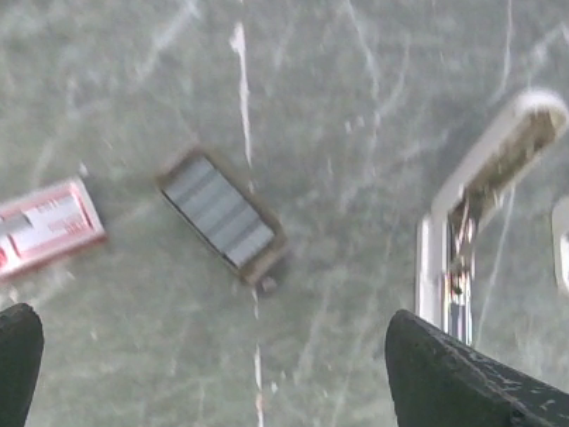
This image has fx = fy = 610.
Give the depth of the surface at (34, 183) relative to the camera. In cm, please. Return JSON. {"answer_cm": 34.2}
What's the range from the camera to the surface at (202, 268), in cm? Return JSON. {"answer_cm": 35.5}
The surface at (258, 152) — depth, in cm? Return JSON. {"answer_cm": 38.9}
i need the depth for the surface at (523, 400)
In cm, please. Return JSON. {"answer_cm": 9.1}
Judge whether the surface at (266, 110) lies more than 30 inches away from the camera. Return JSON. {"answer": false}
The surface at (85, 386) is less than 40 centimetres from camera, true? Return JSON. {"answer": true}
